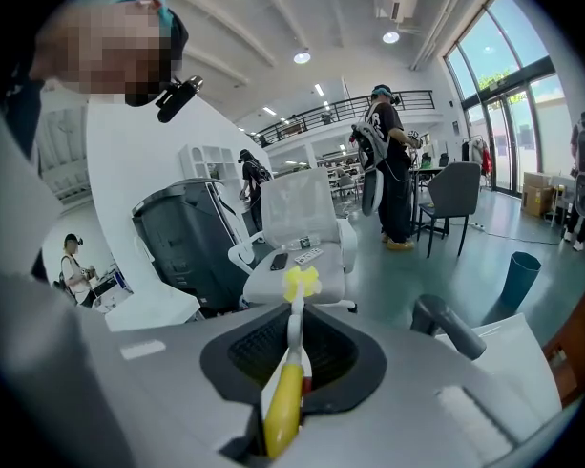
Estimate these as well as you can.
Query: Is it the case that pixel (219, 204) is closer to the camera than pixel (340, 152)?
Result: yes
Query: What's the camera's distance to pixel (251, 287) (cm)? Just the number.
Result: 61.2
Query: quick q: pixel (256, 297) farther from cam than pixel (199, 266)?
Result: no
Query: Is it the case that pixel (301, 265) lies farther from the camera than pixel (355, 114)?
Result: no
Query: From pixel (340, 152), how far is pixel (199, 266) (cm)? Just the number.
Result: 616.2
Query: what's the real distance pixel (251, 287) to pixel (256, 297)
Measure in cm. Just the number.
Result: 5.0
